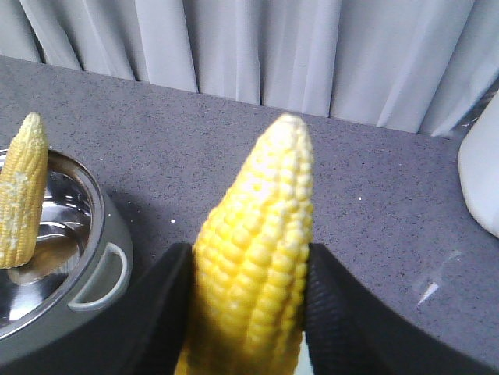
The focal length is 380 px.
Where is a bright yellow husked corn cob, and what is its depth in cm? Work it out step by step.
Position in the image: (245, 327)
Endpoints: (197, 239), (307, 255)
Apparent span = √((307 − 197)² + (255 − 239)²) = 111 px
Real span ≈ 3.2 cm
Distance from the camera = focal length × real span ÷ apparent span = 380 × 3.2 ÷ 111 = 11.0 cm
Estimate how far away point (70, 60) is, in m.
0.77
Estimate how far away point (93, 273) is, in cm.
39.4
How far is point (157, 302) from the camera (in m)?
0.08
